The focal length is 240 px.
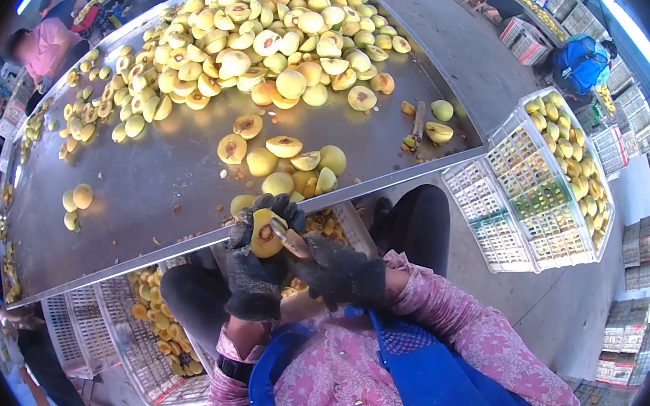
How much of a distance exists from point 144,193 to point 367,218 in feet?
2.30

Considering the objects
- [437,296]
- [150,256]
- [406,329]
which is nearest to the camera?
[406,329]

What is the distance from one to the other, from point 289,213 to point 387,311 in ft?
0.61

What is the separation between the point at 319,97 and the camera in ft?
1.59

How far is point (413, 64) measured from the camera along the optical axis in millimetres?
555

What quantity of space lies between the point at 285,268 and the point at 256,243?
0.175 feet

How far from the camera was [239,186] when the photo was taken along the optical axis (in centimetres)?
44.4

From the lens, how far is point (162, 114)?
0.44 metres

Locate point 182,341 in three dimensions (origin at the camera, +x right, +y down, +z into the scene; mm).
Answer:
(-520, 502, 644)

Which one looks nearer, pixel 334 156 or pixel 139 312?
pixel 334 156

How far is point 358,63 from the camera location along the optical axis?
479mm

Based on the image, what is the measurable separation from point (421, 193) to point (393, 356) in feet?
0.97

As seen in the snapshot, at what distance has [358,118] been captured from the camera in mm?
514

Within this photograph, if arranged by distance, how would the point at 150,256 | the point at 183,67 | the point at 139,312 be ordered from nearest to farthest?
the point at 150,256 → the point at 183,67 → the point at 139,312

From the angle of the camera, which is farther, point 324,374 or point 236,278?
point 236,278

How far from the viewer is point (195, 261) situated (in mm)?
722

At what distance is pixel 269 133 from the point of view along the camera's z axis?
488 mm

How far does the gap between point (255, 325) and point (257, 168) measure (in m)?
0.28

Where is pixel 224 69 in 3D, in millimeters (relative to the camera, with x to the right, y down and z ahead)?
(-214, -286, 417)

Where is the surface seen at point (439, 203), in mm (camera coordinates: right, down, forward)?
(215, 0, 410)

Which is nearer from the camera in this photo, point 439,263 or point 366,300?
point 366,300

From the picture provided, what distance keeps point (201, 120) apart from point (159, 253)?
12.75 inches

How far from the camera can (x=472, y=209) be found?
803 mm
